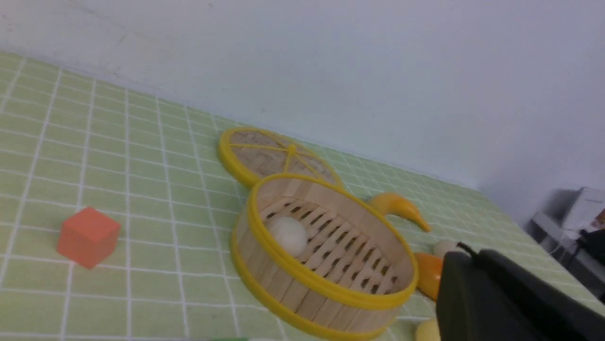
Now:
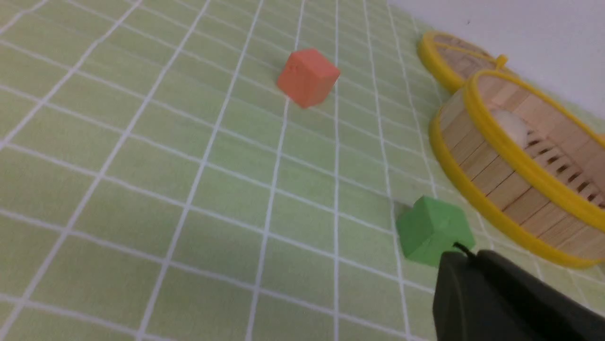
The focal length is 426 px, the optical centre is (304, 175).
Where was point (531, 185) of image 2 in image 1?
[309, 288]
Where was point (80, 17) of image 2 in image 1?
out of view
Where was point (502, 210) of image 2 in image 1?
[295, 312]
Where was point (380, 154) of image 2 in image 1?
[178, 292]
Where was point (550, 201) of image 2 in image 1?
[327, 298]
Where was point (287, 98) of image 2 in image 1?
[71, 263]
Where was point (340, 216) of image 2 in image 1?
out of view
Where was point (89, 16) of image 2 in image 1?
out of view
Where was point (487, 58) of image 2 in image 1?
[280, 148]
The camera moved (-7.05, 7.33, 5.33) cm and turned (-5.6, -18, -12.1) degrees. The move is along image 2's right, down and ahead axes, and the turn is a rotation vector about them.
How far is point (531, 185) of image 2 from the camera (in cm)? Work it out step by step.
Same point in image 1: (309, 288)
Lens distortion: small
With the camera's turn undone = (309, 288) rotated by (5.6, 18, 12.1) degrees = (425, 261)
Shift in x = 425 - 531 = -106 px
Pixels from centre = 425 - 304 = 121 px
Depth = (focal length * move right - pixels from centre * move ahead) / shift = (426 * (-7.05) - 121 * 5.33) / (-106) = (-3003.3 - 644.93) / (-106) = -3648.23 / (-106) = 34.4 cm
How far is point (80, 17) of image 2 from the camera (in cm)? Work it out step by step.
Same point in image 1: out of view, so can't triangulate
Depth by eye: about 31.2 cm
